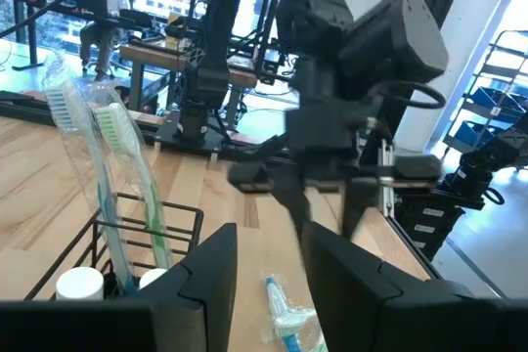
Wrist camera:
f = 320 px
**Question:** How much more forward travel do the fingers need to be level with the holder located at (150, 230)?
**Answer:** 93 millimeters.

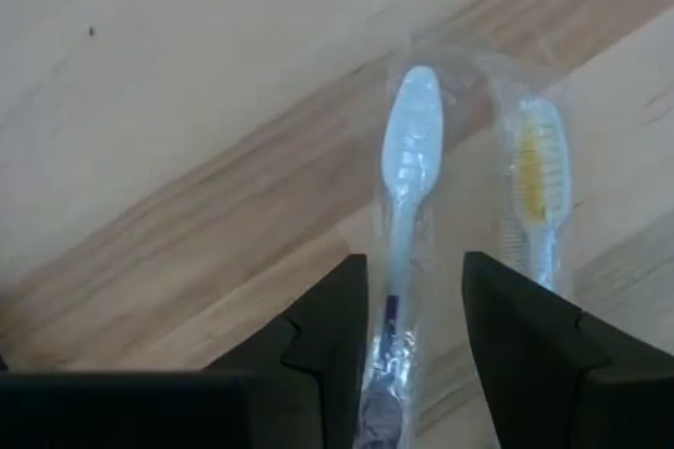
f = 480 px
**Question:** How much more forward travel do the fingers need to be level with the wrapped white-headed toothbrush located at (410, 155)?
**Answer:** 23 millimeters.

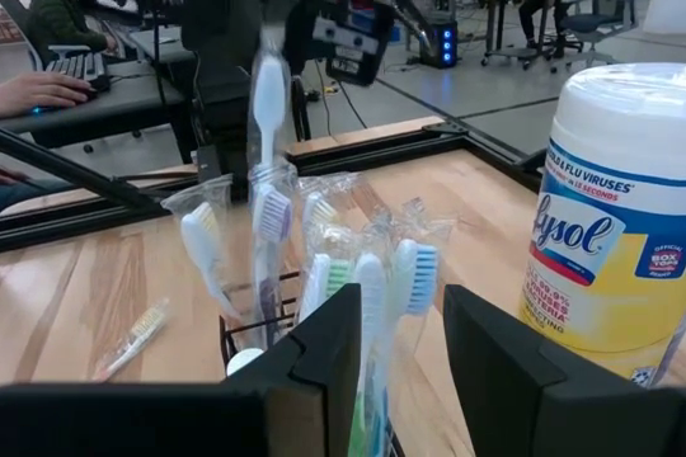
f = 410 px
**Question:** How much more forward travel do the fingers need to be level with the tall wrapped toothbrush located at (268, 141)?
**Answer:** 107 millimeters.

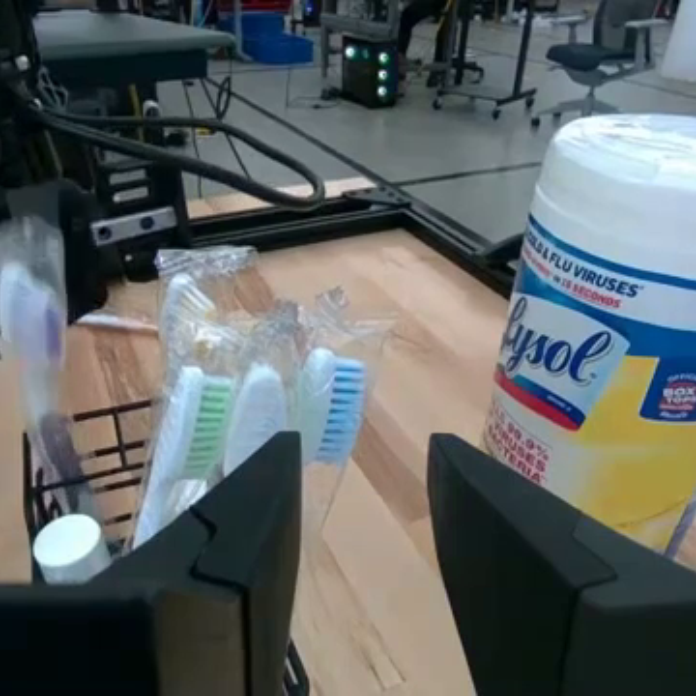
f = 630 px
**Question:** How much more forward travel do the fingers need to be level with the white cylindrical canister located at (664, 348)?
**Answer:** 118 millimeters.

